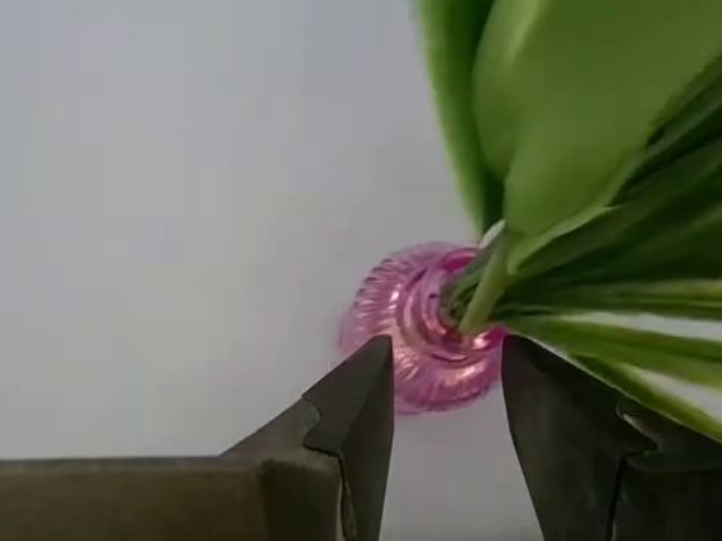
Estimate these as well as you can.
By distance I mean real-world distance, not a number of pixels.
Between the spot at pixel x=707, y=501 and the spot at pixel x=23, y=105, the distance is 31.5 cm.
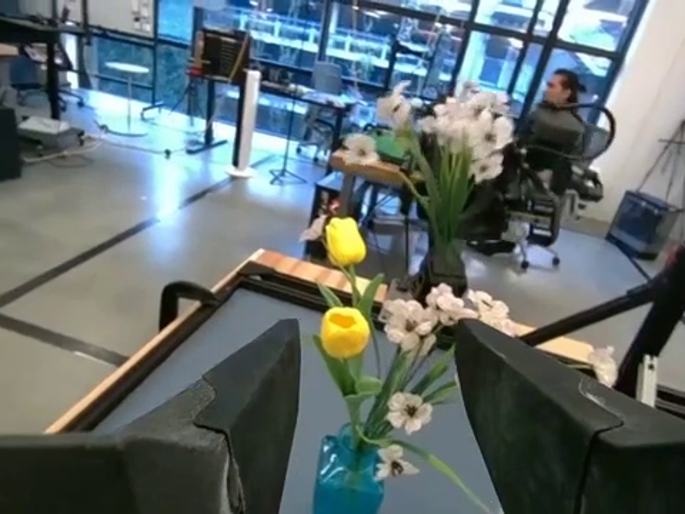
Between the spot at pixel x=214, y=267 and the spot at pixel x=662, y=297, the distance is 218.5 cm.
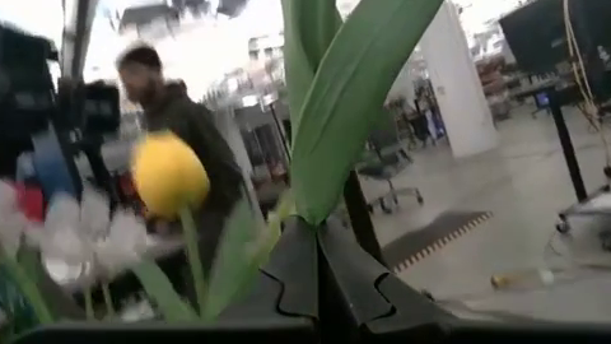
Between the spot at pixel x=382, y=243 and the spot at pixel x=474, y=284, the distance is 115.0 cm.
